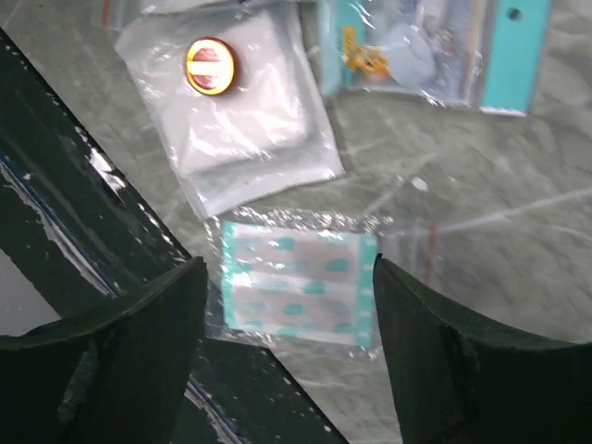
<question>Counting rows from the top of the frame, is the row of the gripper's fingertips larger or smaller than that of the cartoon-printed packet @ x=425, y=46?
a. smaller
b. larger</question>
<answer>b</answer>
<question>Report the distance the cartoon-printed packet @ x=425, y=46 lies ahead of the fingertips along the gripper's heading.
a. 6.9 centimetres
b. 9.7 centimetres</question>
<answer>a</answer>
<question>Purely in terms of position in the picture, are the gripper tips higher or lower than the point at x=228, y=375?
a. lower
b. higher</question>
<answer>b</answer>
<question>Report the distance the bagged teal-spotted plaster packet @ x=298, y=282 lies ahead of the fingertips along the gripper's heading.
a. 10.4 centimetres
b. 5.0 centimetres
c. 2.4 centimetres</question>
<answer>c</answer>
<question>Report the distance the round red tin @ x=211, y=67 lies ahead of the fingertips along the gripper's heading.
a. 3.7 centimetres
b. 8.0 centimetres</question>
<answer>b</answer>
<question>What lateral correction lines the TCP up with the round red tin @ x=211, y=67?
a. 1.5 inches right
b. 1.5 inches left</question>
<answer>b</answer>
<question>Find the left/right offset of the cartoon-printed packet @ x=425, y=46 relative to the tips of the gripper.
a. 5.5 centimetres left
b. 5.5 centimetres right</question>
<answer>b</answer>
